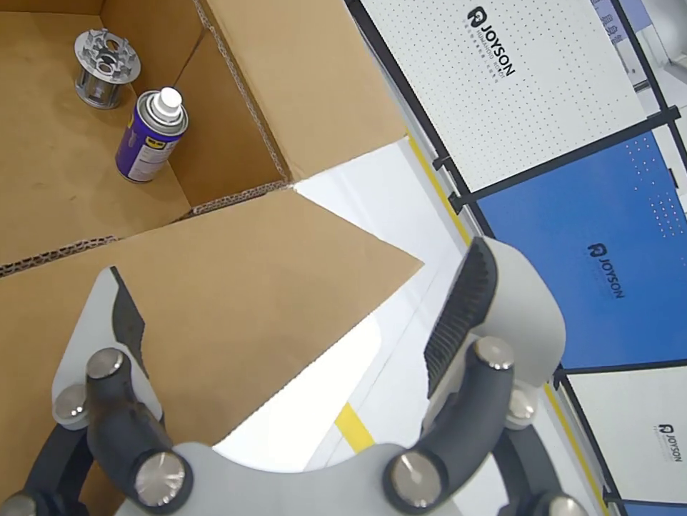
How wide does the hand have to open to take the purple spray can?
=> The purple spray can: about 0.043 m.
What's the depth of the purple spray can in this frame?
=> 0.291 m from the camera.
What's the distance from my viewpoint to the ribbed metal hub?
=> Around 0.317 m.
